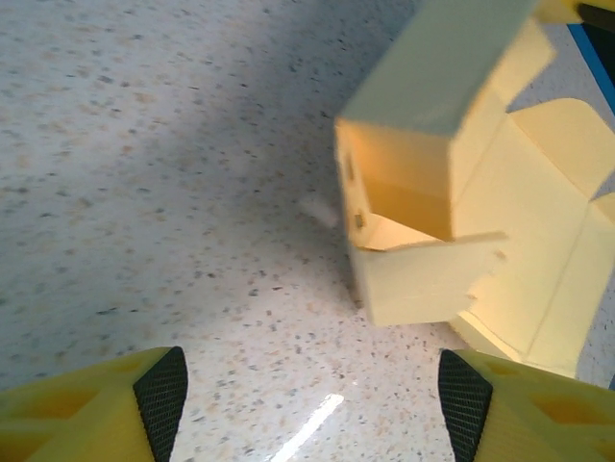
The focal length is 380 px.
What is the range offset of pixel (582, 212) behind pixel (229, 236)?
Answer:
146 millimetres.
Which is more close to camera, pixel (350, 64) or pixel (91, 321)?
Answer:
Pixel (91, 321).
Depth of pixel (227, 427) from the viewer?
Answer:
153 millimetres.
